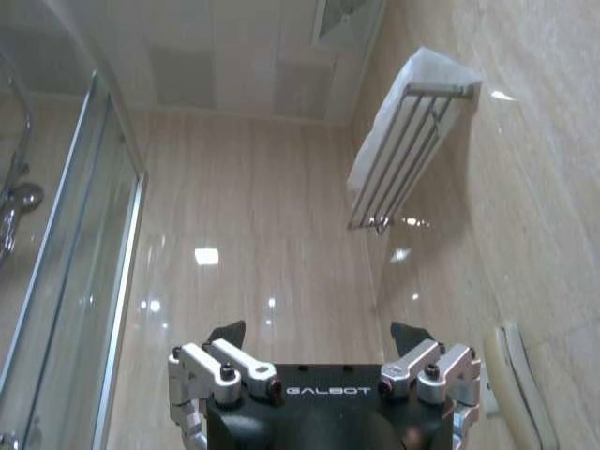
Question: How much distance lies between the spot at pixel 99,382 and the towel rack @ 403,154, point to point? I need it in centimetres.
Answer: 120.6 centimetres

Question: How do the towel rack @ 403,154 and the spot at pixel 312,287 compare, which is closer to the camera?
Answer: The towel rack @ 403,154

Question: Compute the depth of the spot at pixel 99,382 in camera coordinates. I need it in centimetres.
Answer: 106.7 centimetres

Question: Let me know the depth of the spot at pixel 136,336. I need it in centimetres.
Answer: 118.6 centimetres

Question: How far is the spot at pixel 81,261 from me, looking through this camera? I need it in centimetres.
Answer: 93.6 centimetres

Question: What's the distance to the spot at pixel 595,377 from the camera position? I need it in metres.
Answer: 0.540 metres

